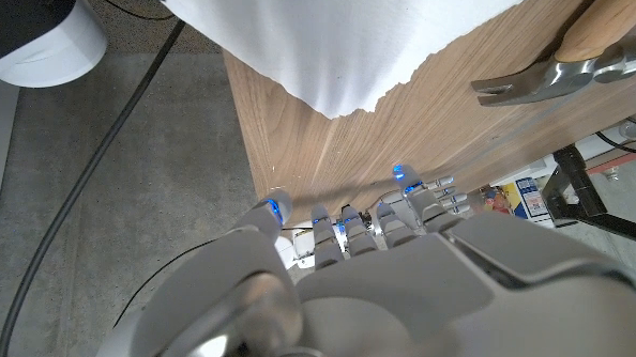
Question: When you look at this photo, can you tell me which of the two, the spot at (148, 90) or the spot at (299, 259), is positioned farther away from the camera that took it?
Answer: The spot at (148, 90)

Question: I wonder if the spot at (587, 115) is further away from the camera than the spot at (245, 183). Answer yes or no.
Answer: No

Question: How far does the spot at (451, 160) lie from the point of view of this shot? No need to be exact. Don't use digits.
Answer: Fifty-one centimetres

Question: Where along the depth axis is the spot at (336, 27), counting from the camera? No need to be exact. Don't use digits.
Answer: Eighteen centimetres

